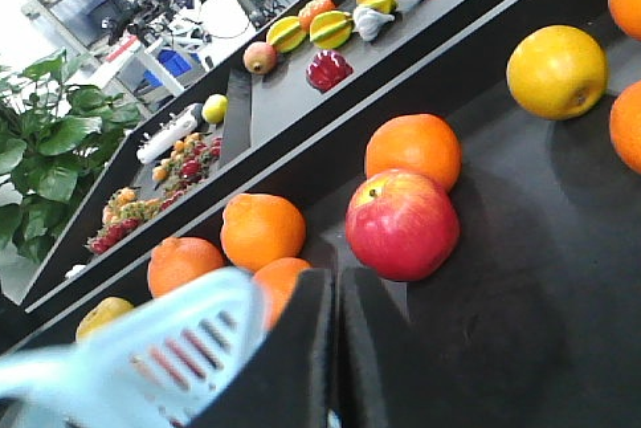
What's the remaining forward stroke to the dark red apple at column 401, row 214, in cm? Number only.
37.4
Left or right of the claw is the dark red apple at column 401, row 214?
right
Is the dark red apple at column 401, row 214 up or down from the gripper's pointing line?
down
